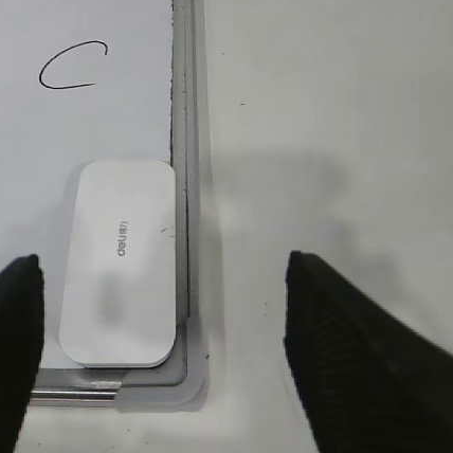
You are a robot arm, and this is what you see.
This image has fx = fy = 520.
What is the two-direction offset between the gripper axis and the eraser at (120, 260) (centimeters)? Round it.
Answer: left: 2 / down: 9
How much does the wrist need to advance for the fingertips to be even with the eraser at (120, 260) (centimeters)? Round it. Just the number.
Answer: 15
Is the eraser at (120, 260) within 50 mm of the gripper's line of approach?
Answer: Nope.
